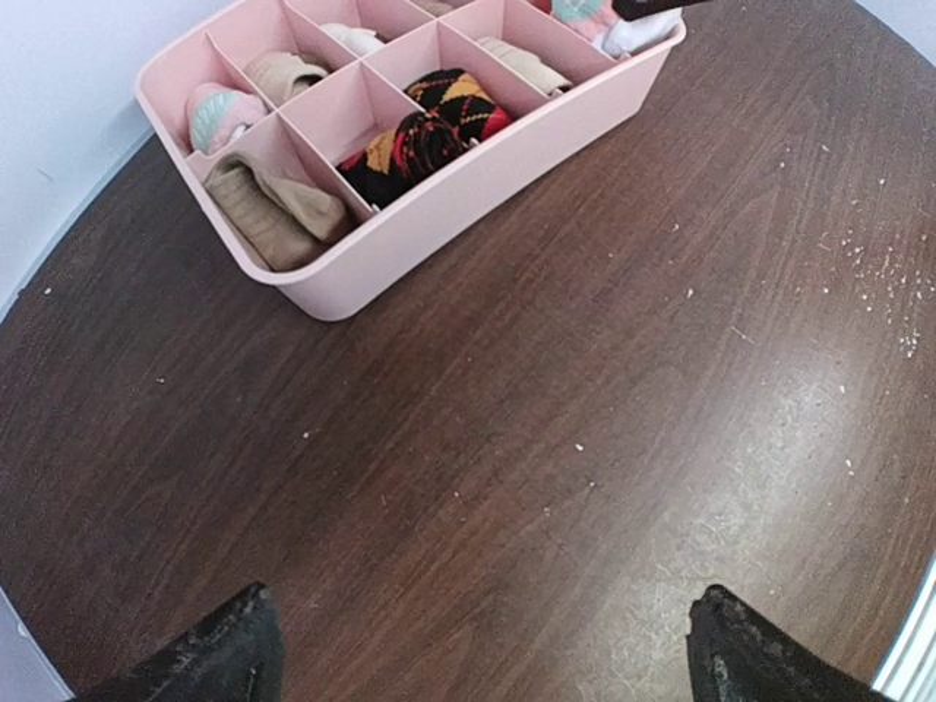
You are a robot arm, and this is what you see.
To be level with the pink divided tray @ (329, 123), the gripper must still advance 24 cm.
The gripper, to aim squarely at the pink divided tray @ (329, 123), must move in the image up.
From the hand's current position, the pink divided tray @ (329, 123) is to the left.
